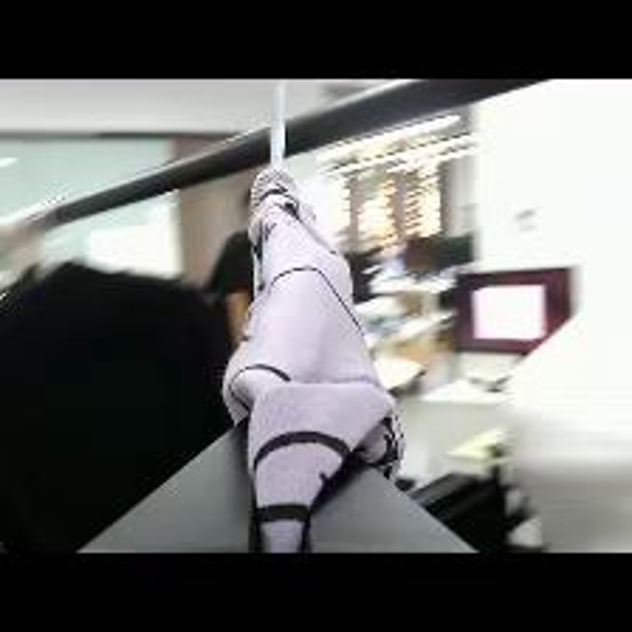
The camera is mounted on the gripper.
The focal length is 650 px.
Prompt: In this image, is the surface at 173,215 over 8.1 m away from the camera?
Response: No.

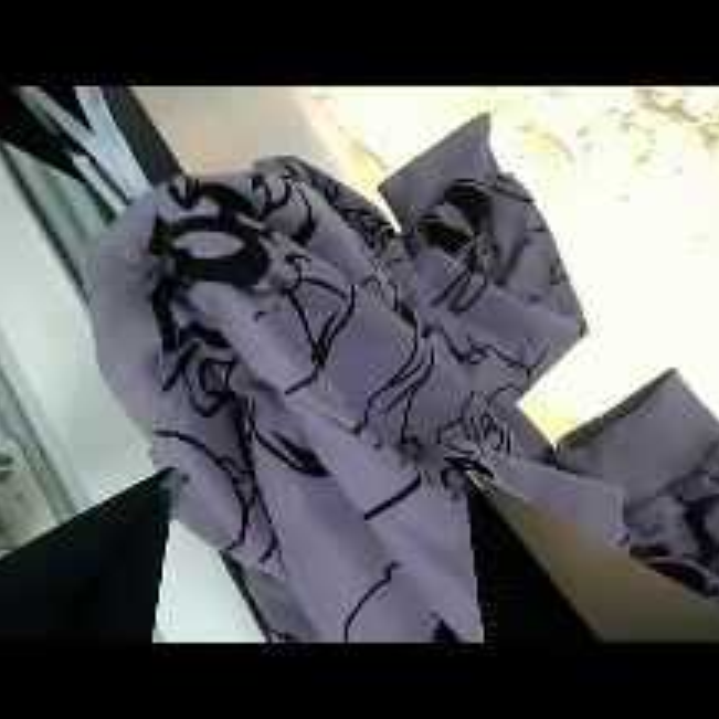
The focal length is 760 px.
Prompt: In this image, is the surface at 614,187 over 0.3 m away from the camera?
Response: Yes.

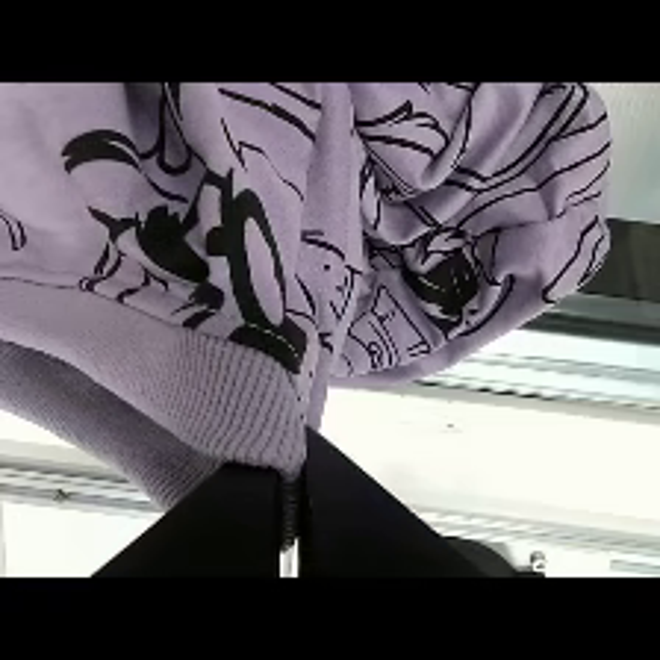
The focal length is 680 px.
Prompt: In this image, is the surface at 499,537 over 0.3 m away from the camera?
Response: Yes.

